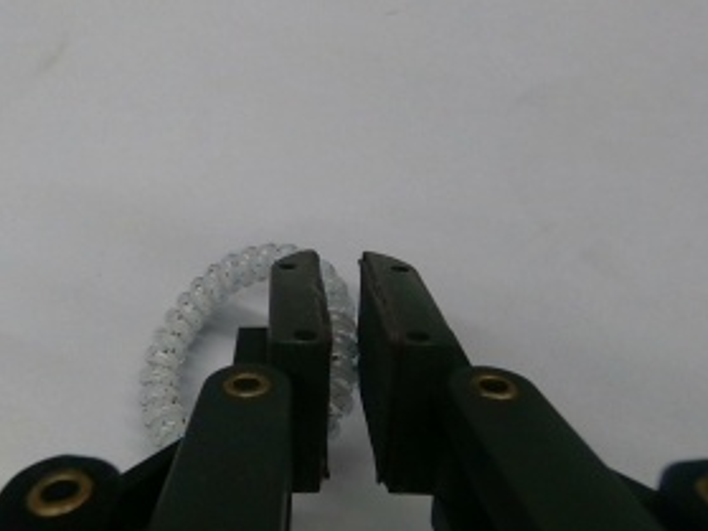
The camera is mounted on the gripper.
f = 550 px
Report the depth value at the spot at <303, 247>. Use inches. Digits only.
5.9

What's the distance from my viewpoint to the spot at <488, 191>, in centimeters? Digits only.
16.7

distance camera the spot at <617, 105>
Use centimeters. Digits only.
19.3

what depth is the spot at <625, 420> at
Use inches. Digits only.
5.2

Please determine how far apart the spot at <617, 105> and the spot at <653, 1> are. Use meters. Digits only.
0.067

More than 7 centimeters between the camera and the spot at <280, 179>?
Yes.

